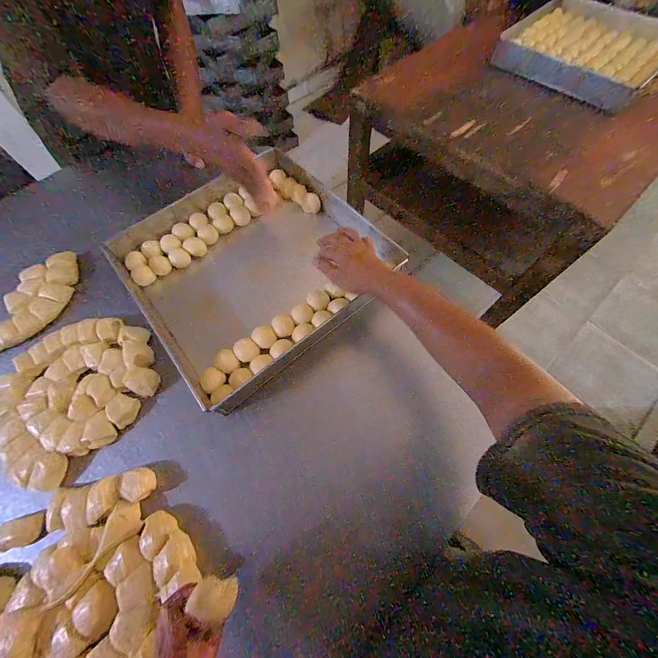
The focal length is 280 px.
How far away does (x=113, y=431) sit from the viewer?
17.59 inches

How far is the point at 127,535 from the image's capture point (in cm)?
37.9

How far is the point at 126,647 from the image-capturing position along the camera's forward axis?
0.330 meters

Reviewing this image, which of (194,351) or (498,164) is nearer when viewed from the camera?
(498,164)

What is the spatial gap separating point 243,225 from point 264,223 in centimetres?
4.5

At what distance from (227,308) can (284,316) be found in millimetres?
116

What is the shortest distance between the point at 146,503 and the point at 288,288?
39.5 cm

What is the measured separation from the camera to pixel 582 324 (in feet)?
0.903

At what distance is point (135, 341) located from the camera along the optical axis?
49.6 centimetres

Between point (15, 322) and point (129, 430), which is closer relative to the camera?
point (129, 430)

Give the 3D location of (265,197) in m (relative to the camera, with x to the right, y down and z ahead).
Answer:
(-0.141, -0.290, 0.619)

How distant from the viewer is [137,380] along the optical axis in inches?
18.57

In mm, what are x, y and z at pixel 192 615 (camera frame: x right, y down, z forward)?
(-142, 298, 292)

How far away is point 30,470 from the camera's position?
42.2cm

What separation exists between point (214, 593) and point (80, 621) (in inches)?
7.42

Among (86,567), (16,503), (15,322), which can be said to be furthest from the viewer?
(15,322)

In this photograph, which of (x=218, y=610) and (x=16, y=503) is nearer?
(x=218, y=610)

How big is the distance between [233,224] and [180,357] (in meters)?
0.306

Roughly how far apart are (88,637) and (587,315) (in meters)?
0.660

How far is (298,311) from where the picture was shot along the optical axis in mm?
502

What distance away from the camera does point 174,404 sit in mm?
467

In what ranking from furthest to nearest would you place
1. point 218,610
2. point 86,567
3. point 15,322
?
point 15,322
point 86,567
point 218,610

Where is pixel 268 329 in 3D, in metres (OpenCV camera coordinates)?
(-0.106, 0.001, 0.492)
